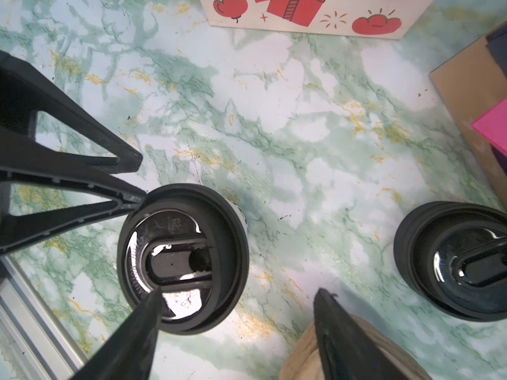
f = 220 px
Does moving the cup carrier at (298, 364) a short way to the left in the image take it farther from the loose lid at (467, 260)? yes
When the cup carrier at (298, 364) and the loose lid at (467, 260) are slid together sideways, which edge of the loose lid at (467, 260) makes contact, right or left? left
